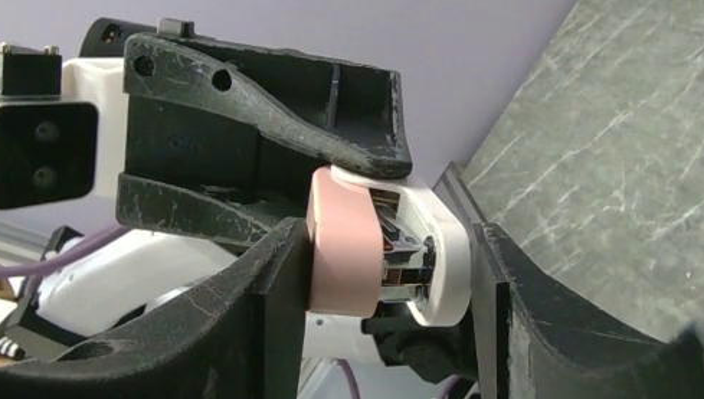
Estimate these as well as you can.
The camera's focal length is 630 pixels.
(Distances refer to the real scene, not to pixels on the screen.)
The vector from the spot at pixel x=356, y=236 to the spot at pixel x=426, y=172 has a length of 65.9 centimeters.
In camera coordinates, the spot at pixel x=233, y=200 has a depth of 23.5 centimeters.
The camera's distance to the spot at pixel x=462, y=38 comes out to 71.3 centimeters.
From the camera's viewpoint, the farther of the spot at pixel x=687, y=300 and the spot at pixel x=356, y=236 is the spot at pixel x=687, y=300.
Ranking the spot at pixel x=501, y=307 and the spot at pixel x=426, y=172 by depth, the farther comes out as the spot at pixel x=426, y=172.
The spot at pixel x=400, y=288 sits 15.3 centimeters from the camera.
